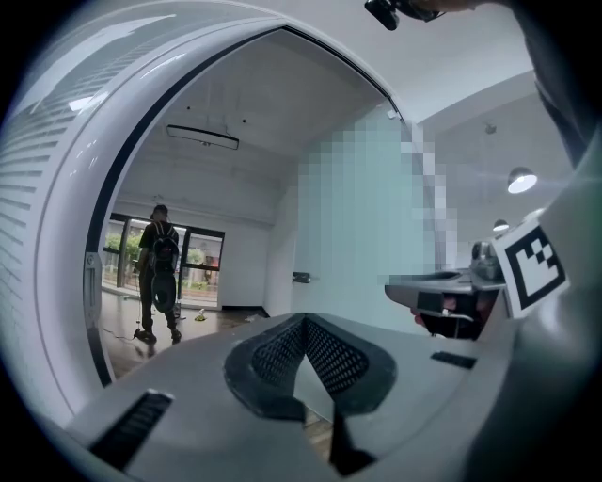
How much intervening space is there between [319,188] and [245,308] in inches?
121.60

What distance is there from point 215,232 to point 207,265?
2.505 feet

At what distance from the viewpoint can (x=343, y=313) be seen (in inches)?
27.84

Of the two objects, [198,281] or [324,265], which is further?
[198,281]

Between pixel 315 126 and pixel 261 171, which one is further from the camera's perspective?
pixel 261 171

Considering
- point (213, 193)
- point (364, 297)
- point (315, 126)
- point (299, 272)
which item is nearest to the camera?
point (364, 297)

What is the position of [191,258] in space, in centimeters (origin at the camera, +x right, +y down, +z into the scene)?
(-244.8, 36.8, 266.0)

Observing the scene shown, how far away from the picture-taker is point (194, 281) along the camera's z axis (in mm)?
2648

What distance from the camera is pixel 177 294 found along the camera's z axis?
2416mm

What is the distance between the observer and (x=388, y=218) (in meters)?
0.605

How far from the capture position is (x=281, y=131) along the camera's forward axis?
2.026m

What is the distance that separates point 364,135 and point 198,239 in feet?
11.290

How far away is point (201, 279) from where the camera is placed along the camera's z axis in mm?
2722

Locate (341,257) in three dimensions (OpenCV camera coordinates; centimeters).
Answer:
(22.4, 8.9, 78.5)

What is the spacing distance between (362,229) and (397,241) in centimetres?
19.3

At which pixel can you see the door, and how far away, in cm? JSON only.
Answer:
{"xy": [358, 245], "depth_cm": 71.3}

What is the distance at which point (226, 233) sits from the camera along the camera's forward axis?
9.575 ft

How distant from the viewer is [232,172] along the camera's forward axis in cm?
287.3
